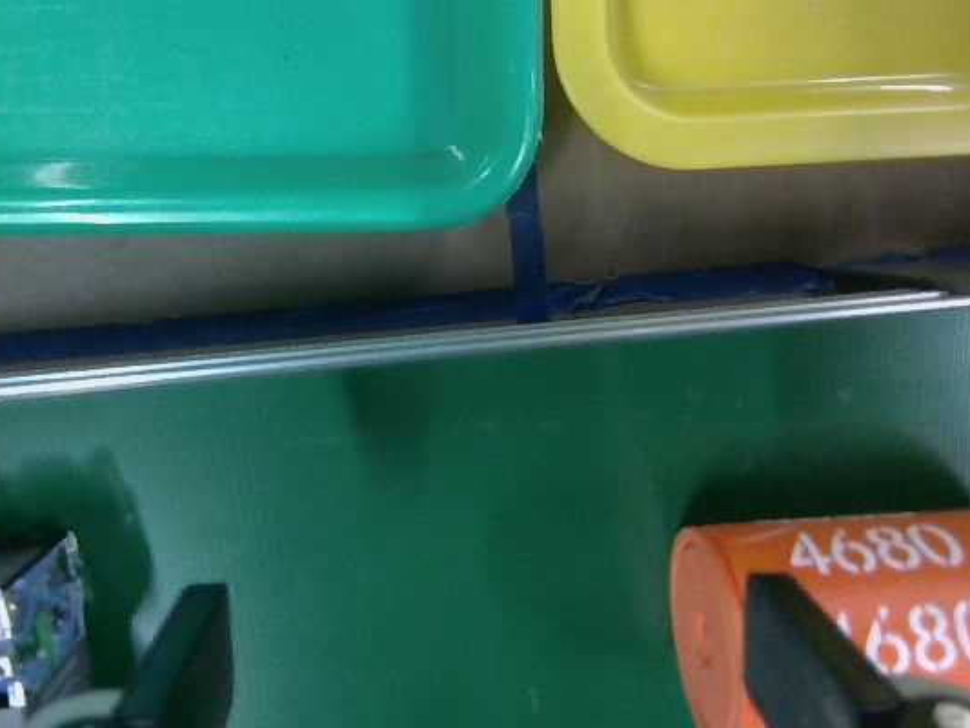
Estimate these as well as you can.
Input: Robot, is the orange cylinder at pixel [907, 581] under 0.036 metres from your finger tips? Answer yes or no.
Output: No
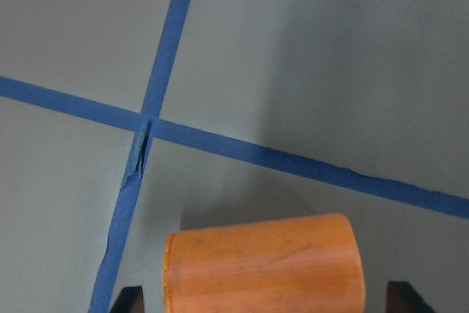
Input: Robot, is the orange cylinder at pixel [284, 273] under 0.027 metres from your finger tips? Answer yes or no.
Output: Yes
